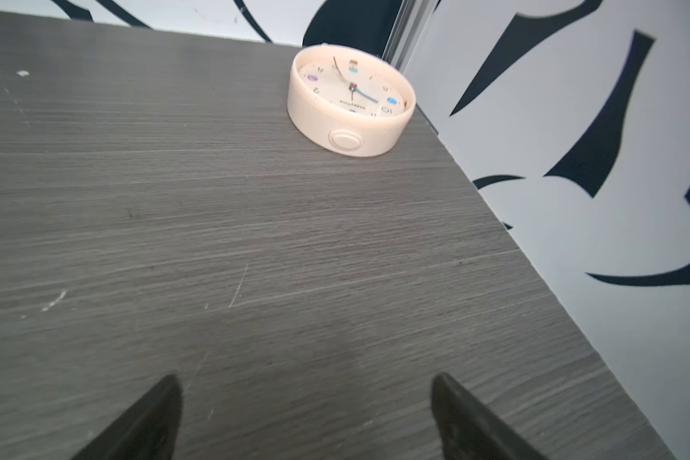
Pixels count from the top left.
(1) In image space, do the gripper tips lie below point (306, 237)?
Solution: yes
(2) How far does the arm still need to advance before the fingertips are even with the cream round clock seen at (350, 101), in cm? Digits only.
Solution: 20.2
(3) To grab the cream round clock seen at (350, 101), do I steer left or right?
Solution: right
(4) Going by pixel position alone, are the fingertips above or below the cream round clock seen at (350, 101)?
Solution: below
